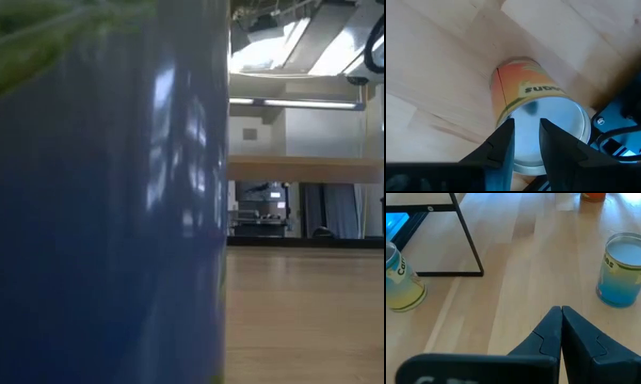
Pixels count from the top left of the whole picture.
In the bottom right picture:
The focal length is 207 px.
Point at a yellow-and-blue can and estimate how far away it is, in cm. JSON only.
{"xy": [626, 268], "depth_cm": 26.3}
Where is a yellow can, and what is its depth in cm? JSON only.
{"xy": [387, 277], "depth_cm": 29.0}
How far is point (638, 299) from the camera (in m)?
0.337
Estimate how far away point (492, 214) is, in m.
0.524
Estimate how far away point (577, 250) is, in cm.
42.2
